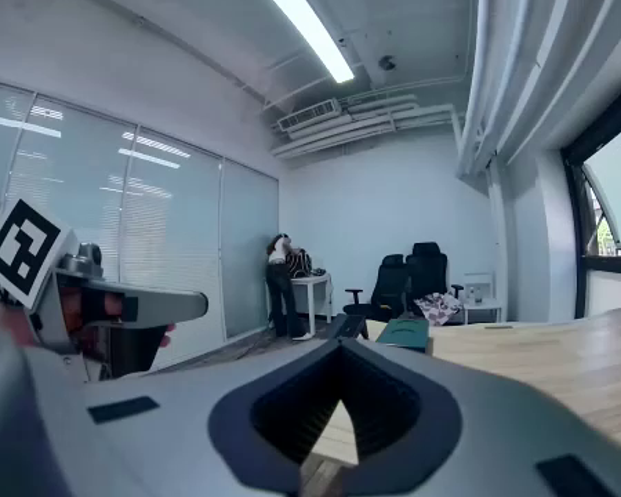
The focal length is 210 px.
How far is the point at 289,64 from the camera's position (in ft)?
7.146

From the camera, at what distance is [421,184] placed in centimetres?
252.6

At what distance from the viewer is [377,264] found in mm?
2833

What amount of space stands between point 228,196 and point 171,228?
891 millimetres

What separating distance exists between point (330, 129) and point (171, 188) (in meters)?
2.202

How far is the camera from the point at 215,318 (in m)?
2.514

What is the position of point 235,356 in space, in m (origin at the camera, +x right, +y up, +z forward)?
(-0.884, -1.235, 2.244)

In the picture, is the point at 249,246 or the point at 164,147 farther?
the point at 249,246

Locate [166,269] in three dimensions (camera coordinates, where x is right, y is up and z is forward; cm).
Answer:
(-155.9, -23.9, 208.1)

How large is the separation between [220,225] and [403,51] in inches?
123.32

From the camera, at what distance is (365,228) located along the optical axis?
115.63 inches

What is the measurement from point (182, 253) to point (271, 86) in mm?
2583

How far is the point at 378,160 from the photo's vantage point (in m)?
2.863

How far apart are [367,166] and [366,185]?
317mm

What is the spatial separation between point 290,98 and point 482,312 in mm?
4177

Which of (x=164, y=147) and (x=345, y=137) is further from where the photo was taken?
(x=345, y=137)

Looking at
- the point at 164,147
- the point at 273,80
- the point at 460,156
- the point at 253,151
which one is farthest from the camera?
the point at 253,151

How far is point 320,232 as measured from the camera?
3.301 metres

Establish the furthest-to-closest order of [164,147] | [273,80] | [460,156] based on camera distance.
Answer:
[273,80] > [164,147] > [460,156]

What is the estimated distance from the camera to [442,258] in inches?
91.01

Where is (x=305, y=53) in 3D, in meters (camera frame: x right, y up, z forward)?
(-0.145, 2.332, 1.941)

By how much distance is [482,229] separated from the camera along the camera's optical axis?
209.7 cm

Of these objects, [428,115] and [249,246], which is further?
[249,246]
